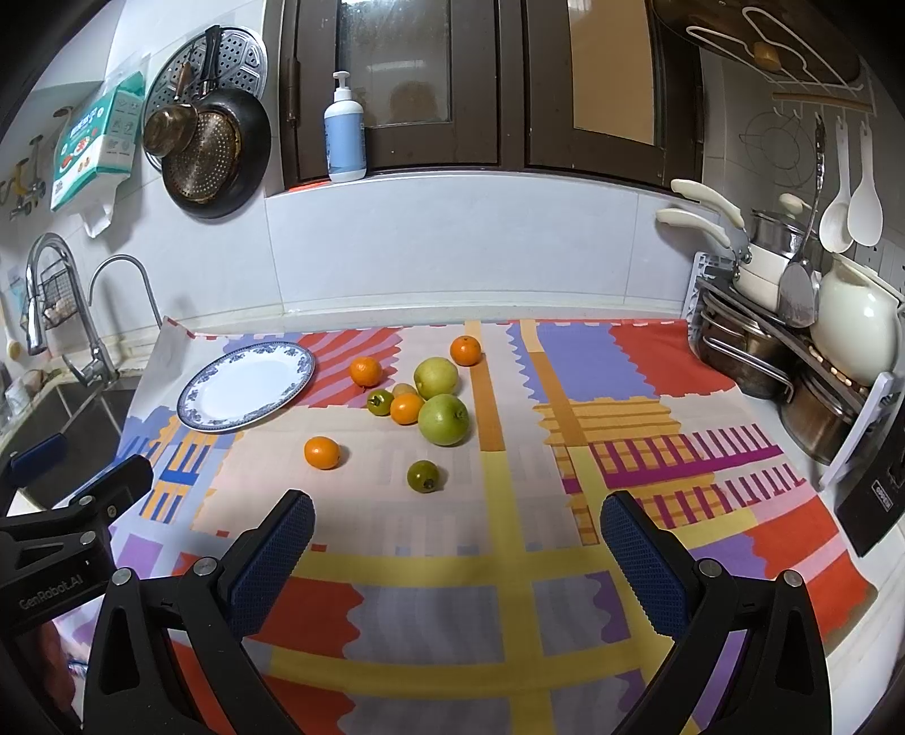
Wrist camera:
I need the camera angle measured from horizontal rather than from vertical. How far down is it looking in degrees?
32
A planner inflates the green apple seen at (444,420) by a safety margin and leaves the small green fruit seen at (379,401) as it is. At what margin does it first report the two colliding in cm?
5.3
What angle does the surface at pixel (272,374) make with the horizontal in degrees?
3
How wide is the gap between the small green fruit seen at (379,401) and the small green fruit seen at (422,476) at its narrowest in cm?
9.9
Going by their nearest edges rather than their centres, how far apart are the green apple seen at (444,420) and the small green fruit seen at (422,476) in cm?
3.7
